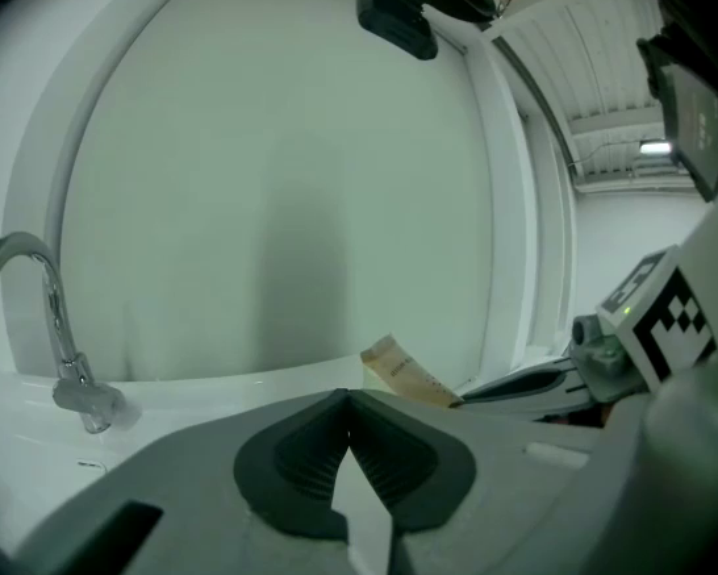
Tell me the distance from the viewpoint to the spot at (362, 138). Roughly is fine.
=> Its depth is about 490 mm.
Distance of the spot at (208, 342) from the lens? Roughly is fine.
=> It's about 346 mm away.
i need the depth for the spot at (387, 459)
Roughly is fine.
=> The spot at (387, 459) sits about 66 mm away.
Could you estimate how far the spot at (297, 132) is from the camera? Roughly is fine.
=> Depth: 402 mm.
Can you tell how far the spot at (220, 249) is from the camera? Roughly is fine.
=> Around 349 mm.
